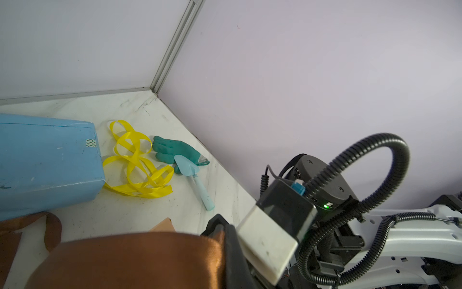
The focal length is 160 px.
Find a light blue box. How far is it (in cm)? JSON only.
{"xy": [52, 173], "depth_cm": 24.5}
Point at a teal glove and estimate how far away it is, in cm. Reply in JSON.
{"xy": [169, 147], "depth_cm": 51.5}
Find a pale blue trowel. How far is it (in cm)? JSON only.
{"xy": [188, 169], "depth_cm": 50.5}
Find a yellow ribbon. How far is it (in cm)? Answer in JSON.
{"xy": [161, 190], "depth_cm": 41.6}
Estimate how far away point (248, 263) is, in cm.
9.4
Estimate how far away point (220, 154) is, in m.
0.746
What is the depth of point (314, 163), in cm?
19.9
